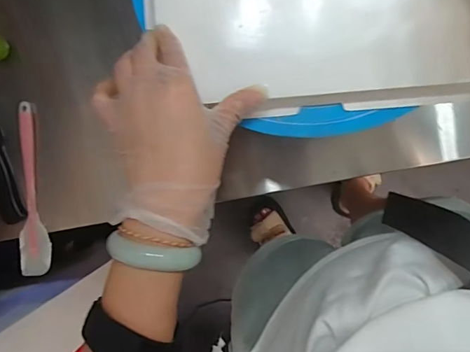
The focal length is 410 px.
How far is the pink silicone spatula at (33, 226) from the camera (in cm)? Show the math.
Edge pixels: (33, 104), (34, 277)
Physical size ≈ 21.0 cm
Apparent size = √((34 - 33)² + (277 - 104)²) = 173 px
Depth = focal length · physical size / apparent size = 410 · 21.0 / 173 = 49.8 cm
